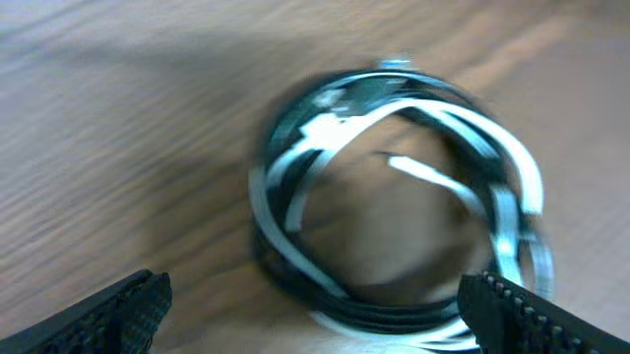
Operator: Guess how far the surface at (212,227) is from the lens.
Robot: 162 millimetres.
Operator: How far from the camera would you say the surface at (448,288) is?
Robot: It's 152 millimetres away.
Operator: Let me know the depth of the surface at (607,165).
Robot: Somewhere near 167 millimetres.
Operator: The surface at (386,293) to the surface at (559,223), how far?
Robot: Approximately 95 millimetres.
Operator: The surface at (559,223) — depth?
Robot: The depth is 159 millimetres.
